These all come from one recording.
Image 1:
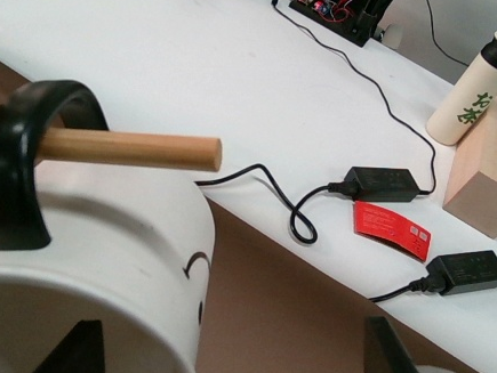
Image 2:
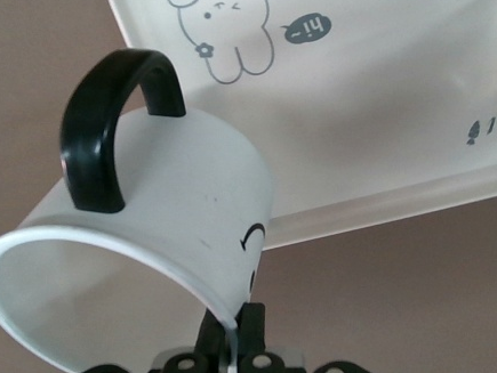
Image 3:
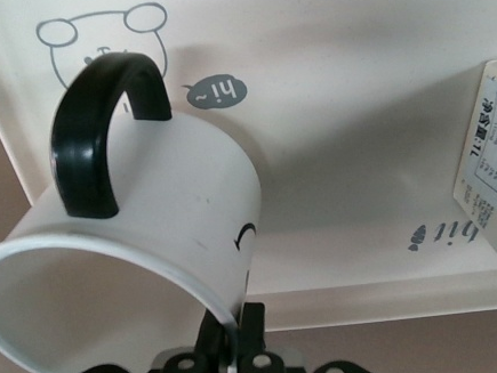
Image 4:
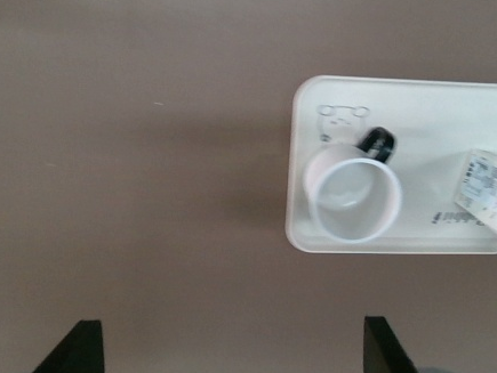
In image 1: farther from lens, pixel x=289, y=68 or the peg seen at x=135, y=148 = pixel x=289, y=68
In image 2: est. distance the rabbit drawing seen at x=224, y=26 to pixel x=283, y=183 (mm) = 114
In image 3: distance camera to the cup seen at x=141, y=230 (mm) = 128
